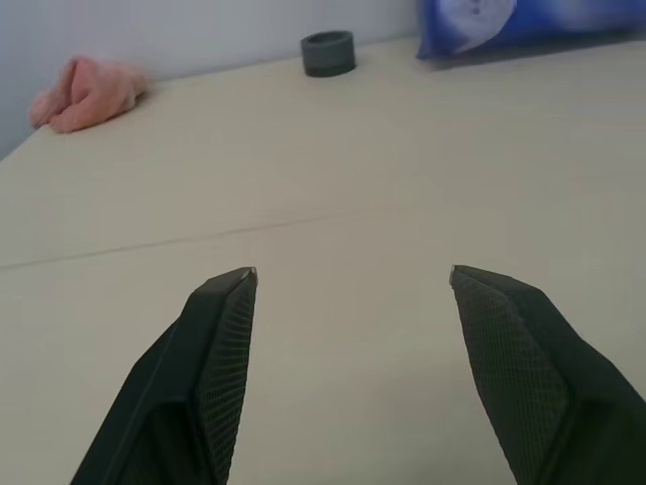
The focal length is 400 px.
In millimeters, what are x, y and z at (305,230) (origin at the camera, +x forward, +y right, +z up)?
(248, -10, 9)

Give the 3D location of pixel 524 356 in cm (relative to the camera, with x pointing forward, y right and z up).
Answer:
(6.8, 3.5, -1.9)

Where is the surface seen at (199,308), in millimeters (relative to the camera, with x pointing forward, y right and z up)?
(74, -23, -12)

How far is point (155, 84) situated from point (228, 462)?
59.5cm

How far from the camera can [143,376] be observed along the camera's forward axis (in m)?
0.063

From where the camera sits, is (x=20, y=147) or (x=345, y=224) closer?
(x=345, y=224)

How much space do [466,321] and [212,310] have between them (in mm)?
58

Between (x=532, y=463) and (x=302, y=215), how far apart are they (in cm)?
20.9

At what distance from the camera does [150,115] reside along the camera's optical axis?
471 mm

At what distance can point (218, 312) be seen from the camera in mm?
72

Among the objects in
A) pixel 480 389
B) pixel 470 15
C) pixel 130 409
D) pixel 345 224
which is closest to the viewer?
pixel 130 409

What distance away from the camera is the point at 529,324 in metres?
0.068

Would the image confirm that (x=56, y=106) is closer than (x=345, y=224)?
No

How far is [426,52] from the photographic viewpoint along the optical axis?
1.372 feet

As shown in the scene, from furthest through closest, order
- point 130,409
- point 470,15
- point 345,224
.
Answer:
1. point 470,15
2. point 345,224
3. point 130,409

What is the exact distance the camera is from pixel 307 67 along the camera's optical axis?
47.9 cm

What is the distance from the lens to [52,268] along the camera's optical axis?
265 millimetres

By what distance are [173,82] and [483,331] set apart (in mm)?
582

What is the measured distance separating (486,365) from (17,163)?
1.706ft

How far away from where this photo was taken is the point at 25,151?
1.493ft

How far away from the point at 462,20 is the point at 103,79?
0.403 meters

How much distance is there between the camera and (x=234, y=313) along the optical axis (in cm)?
7.9

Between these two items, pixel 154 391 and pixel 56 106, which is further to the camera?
pixel 56 106
